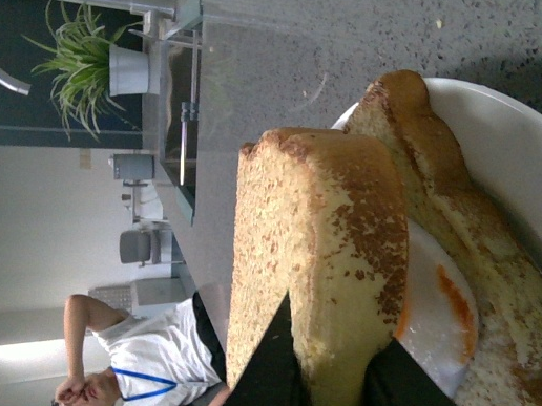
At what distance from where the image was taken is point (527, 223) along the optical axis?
0.112 metres

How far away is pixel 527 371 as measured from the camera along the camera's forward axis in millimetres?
107

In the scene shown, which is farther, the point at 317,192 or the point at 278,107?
the point at 278,107

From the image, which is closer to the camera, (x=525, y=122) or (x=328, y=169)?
(x=328, y=169)

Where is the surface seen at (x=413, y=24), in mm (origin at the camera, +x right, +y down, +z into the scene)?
(64, -80, 187)

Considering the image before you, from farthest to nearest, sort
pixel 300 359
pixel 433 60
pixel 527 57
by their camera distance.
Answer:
pixel 433 60, pixel 527 57, pixel 300 359

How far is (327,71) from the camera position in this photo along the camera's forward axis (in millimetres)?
265

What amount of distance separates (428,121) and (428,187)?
2.2 centimetres

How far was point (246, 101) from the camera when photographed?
17.21 inches

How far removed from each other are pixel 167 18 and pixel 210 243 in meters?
0.564

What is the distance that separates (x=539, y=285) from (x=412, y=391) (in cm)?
6.6

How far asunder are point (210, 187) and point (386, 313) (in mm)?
551

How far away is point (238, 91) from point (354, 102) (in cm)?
25.1

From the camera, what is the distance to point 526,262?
113 mm

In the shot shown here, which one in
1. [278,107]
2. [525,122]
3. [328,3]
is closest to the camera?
[525,122]

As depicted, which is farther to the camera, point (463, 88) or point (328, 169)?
point (463, 88)

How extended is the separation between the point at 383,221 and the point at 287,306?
0.028 metres

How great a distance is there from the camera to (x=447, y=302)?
0.387 ft

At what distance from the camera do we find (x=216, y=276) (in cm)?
57.8

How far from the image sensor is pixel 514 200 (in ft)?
0.377

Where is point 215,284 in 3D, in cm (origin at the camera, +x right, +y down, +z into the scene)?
(-7.7, 11.5, 58.6)

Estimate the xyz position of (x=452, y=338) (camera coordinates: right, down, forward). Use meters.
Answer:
(0.052, 0.039, 0.118)

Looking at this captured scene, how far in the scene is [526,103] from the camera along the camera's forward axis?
0.134 metres
